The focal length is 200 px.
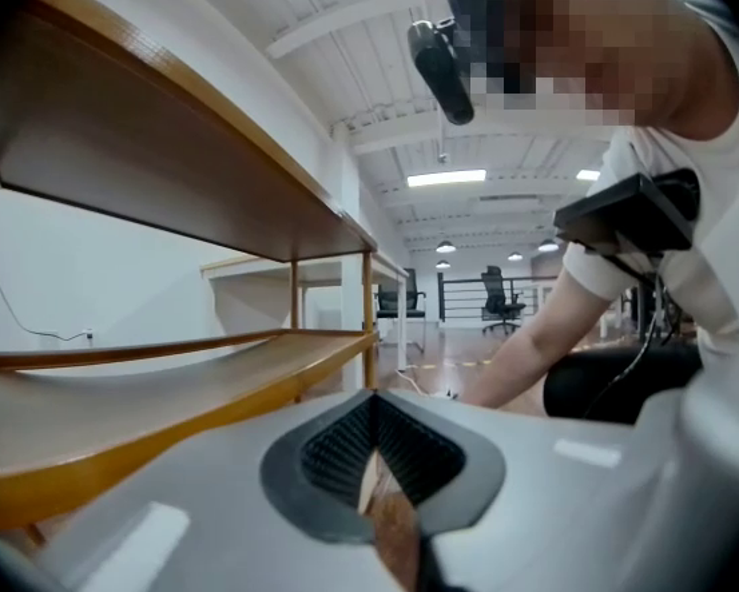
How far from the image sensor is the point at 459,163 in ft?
10.313

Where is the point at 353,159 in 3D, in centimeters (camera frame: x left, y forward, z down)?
(20.5, 242.9, -187.4)

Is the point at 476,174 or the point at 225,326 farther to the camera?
the point at 476,174

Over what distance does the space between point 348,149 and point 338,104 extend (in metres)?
0.618

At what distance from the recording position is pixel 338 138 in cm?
217.7

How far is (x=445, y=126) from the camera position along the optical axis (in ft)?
6.572

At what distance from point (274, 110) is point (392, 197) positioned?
3179mm

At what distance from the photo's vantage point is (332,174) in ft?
7.156

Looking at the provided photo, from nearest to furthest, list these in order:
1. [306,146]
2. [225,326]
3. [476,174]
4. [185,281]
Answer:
[185,281] → [225,326] → [306,146] → [476,174]

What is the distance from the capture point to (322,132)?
200.8 centimetres

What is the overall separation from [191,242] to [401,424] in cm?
125.7

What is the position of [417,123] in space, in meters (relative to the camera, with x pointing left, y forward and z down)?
(-0.658, 2.112, -2.253)

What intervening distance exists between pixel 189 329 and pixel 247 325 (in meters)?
0.424

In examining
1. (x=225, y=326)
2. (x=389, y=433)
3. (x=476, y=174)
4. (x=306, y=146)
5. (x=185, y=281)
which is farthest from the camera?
(x=476, y=174)

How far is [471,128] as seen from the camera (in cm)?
197.0

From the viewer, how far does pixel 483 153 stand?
279.1 cm

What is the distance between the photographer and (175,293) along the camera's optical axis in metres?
0.766

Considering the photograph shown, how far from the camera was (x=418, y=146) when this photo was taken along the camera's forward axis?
9.130ft

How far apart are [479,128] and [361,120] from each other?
1.590 meters

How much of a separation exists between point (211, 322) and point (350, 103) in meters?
2.899

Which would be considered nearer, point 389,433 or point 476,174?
point 389,433

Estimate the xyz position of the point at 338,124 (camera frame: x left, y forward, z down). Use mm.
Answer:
(392, 2191, -2315)
